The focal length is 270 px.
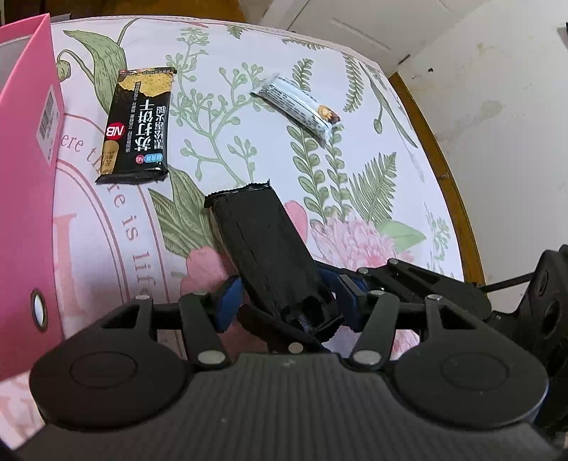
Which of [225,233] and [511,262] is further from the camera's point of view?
[511,262]

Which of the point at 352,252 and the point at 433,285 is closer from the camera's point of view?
the point at 433,285

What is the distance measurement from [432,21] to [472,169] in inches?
35.68

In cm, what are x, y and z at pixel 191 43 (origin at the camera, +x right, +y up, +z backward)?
(-11.6, 21.3, -25.3)

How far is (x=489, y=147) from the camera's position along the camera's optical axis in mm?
1101

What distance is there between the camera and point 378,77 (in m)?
0.466

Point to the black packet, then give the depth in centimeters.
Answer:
(263, 248), 16.8 centimeters

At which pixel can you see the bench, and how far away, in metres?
(391, 117), 0.385 metres

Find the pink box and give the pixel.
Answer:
[25, 177]

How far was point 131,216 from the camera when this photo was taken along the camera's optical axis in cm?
17.1

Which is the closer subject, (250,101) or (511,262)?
(250,101)

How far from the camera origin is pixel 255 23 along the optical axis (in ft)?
3.329

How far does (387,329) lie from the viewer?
0.072 m

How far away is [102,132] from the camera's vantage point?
0.576 ft

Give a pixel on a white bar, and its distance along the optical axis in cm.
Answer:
[298,106], 26.4 cm

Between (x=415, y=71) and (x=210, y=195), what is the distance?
69.55 inches

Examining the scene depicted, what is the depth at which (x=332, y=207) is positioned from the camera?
26.1 cm

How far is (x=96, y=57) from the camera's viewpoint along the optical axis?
186mm

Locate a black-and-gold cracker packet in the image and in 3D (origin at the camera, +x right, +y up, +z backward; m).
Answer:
(138, 124), at (-0.117, 0.075, -0.176)

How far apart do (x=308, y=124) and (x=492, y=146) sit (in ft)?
4.563

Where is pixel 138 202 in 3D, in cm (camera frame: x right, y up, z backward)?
(-11.1, 1.2, -17.6)

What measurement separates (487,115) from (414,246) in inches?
53.53
